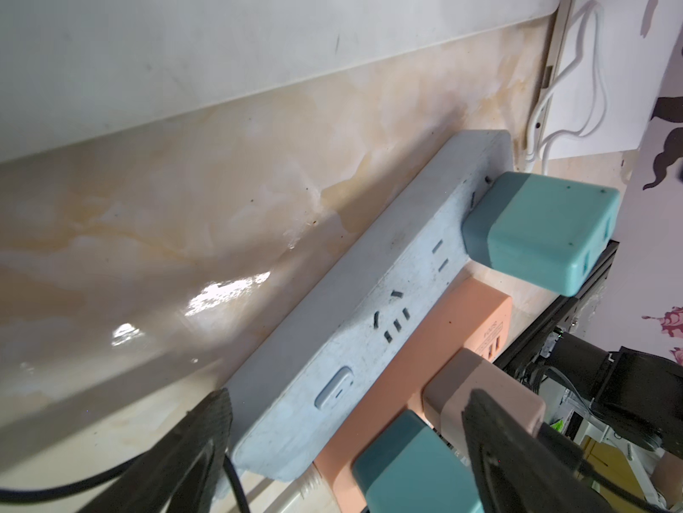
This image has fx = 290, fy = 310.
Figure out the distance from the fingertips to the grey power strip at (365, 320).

Roughly 1.2 in.

